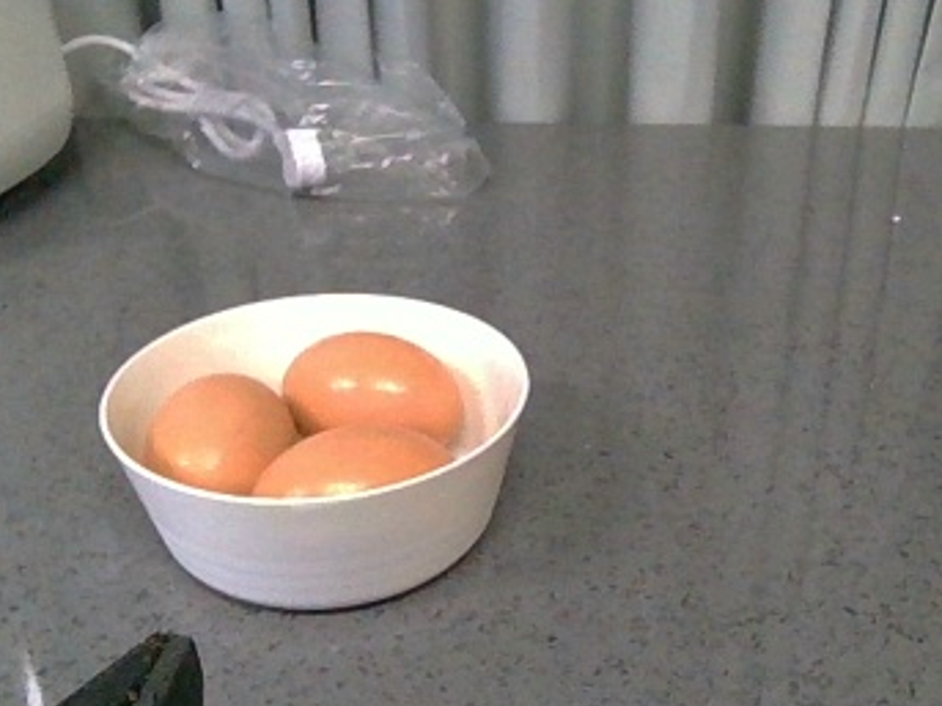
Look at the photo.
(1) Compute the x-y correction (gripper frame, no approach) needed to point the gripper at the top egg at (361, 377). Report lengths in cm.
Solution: To line the gripper up with the top egg at (361, 377) in its own frame, it should move 6.2 centimeters to the left and 8.2 centimeters down.
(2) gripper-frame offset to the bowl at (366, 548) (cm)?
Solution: Measured from the fingertips in gripper coordinates, the bowl at (366, 548) lies 5.1 centimeters to the left, 9.4 centimeters down and 14.6 centimeters forward.
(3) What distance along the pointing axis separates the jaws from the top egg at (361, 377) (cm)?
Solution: Along where the gripper points, the separation between its tips and the top egg at (361, 377) is 21.5 centimeters.
